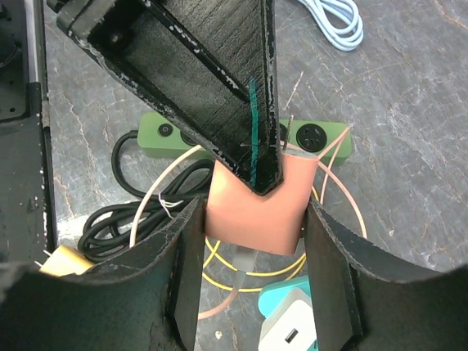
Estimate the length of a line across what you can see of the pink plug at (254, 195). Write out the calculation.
Real size ~ 4.1 cm
Opposite edges: (211, 186), (305, 207)
Size in the image = sqrt((305 - 211)**2 + (207 - 186)**2) = 96 px
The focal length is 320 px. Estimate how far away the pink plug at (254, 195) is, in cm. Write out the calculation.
Distance from the camera = focal length * real size / size in the image = 320 * 4.1 / 96 = 13.7 cm
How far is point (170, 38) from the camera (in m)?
0.10
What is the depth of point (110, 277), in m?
0.07
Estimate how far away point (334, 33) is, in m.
0.45
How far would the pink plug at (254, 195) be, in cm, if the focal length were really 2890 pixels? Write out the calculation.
Distance from the camera = focal length * real size / size in the image = 2890 * 4.1 / 96 = 123.4 cm
